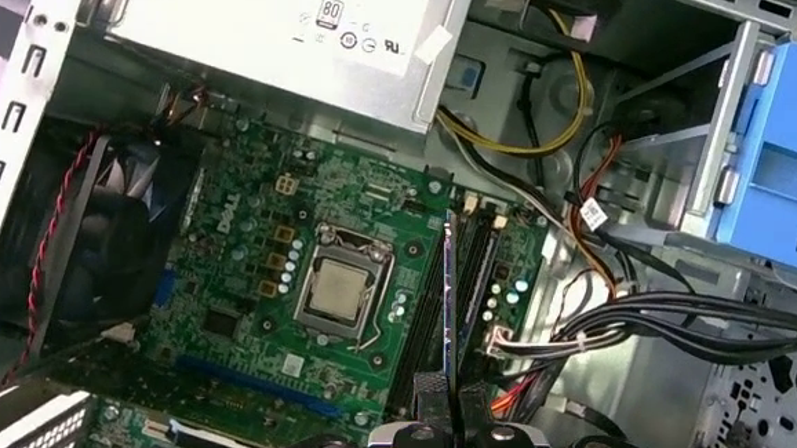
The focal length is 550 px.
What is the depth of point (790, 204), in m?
0.201
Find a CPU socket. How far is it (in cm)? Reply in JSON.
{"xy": [352, 265], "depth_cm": 34.9}
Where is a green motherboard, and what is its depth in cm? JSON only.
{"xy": [275, 335], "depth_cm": 35.2}
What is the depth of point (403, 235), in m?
0.354
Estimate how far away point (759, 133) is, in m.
0.204
